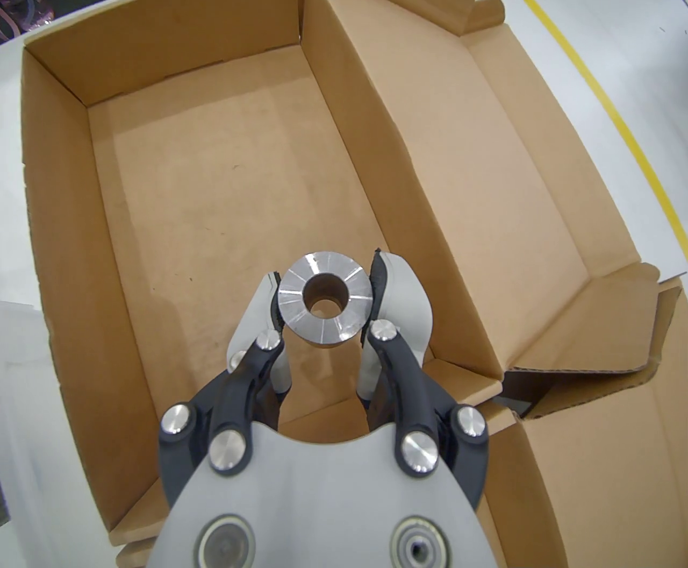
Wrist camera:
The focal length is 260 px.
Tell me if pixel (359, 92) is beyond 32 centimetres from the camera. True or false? false
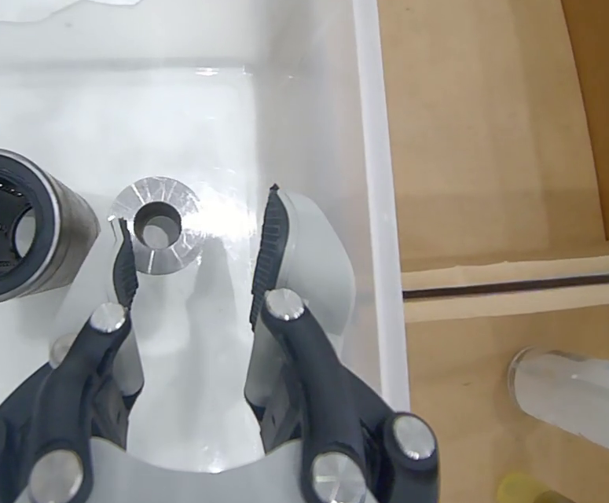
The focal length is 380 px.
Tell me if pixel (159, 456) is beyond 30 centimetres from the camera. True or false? false
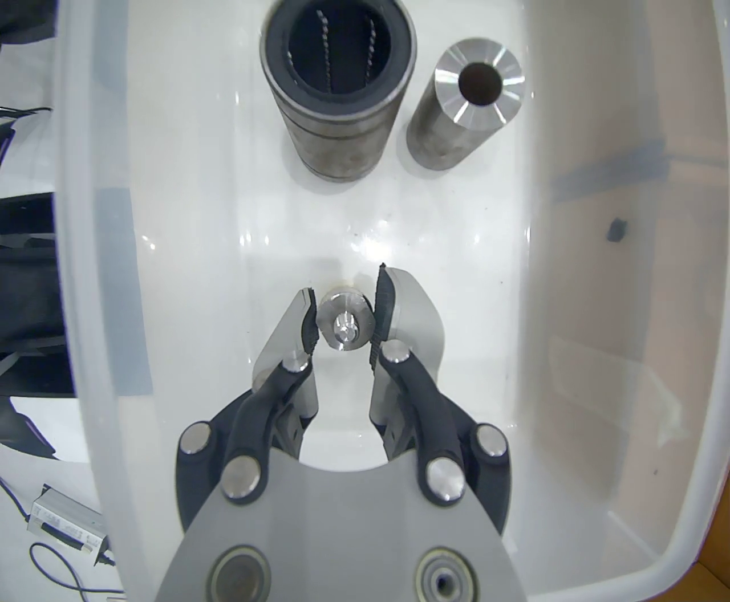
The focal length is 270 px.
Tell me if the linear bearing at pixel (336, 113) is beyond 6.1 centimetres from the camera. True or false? true
